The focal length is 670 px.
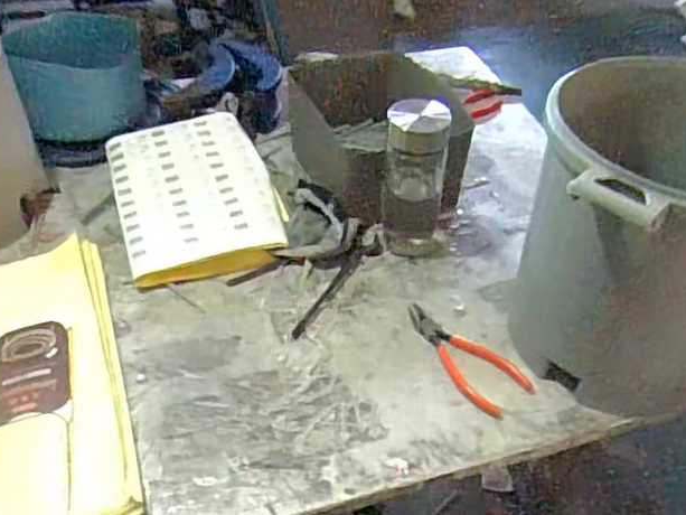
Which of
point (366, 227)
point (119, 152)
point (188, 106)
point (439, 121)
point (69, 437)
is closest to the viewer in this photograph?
point (69, 437)

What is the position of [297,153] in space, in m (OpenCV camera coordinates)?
(-0.068, -0.153, 0.985)

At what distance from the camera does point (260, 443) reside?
0.614m

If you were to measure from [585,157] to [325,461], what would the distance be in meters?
0.343

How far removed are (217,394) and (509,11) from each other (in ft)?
7.011

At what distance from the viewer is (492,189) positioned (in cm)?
92.3

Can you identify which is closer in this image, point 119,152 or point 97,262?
point 97,262

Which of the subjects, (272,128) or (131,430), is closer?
(131,430)

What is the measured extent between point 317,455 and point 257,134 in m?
0.562

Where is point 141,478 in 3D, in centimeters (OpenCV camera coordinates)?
(-17.5, 19.2, 58.2)

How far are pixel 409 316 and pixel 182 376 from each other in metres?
0.247

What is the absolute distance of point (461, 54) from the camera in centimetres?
128.5

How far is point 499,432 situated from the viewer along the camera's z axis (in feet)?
2.063

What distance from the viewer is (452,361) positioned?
0.691 metres

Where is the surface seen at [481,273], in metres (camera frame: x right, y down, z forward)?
(0.166, 0.019, 0.793)

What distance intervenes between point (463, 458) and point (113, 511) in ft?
1.002

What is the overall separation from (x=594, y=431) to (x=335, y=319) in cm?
28.5

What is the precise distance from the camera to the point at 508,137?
1044 millimetres

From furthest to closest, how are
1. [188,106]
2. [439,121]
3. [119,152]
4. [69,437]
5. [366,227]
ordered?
1. [188,106]
2. [119,152]
3. [366,227]
4. [439,121]
5. [69,437]

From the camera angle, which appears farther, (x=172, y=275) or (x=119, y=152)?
(x=119, y=152)

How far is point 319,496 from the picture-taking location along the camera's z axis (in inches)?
22.76

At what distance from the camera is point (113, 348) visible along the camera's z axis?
2.249ft

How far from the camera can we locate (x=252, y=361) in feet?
2.246
